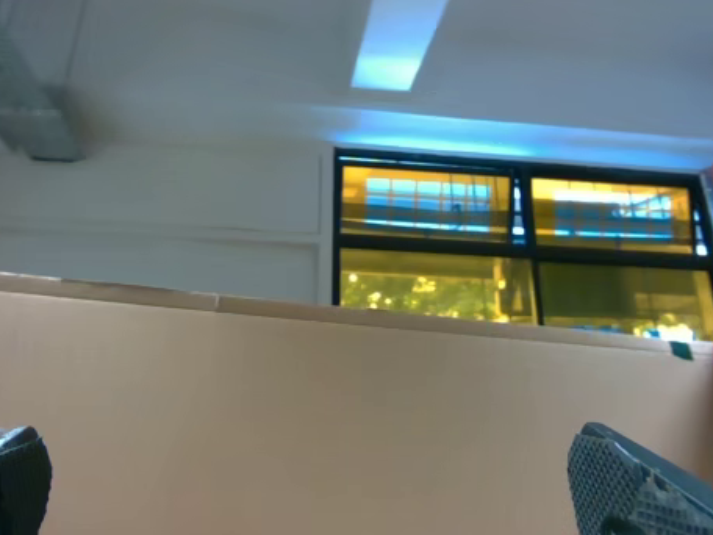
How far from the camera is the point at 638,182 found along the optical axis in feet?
9.828

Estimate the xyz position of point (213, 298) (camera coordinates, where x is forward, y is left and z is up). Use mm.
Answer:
(912, 264, -56)

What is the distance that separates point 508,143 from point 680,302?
4.198 ft

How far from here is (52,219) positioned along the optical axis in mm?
2345

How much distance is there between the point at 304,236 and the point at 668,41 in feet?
6.649

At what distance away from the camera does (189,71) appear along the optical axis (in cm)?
229.9

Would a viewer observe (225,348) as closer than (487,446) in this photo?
Yes

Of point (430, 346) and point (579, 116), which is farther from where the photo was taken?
point (579, 116)

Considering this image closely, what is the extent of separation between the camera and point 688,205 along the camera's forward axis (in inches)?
119.52

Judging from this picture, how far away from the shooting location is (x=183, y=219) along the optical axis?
247.3 cm

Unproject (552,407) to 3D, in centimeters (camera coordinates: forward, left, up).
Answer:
(102.3, -38.1, -27.4)

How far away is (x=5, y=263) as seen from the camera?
2245 mm

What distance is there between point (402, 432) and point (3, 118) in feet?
7.804

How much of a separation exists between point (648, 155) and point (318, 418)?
2608mm

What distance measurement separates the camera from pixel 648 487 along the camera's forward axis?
0.077 meters

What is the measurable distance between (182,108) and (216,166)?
13.71 inches

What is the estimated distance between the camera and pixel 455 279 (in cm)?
270.1

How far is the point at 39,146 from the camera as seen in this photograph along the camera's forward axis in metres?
2.423

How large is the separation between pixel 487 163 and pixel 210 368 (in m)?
2.305

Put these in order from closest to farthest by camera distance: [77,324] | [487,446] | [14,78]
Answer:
[77,324], [487,446], [14,78]

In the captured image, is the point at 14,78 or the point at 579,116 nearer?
the point at 14,78

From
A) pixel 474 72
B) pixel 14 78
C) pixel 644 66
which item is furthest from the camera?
pixel 644 66

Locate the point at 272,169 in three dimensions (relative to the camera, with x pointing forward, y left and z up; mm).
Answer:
(2641, 444, 512)
